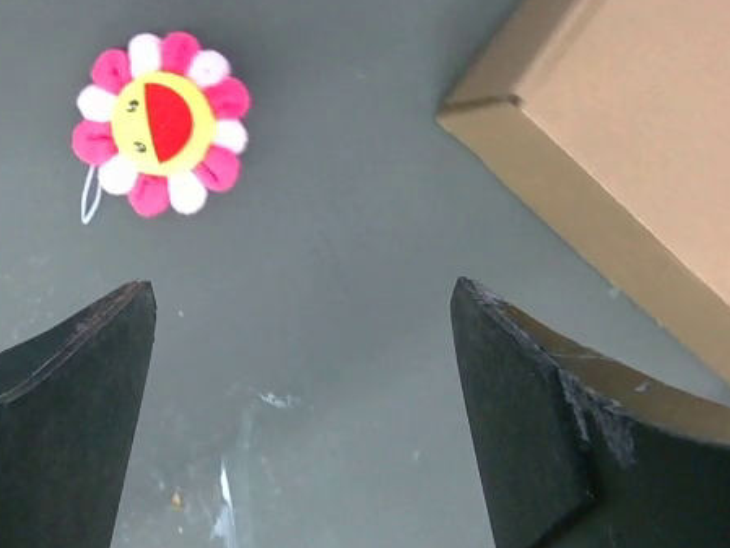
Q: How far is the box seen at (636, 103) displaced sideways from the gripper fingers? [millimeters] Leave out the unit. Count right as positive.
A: 125
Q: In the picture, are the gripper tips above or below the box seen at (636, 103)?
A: below
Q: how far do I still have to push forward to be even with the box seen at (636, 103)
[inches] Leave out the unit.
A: 4
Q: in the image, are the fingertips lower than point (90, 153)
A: yes
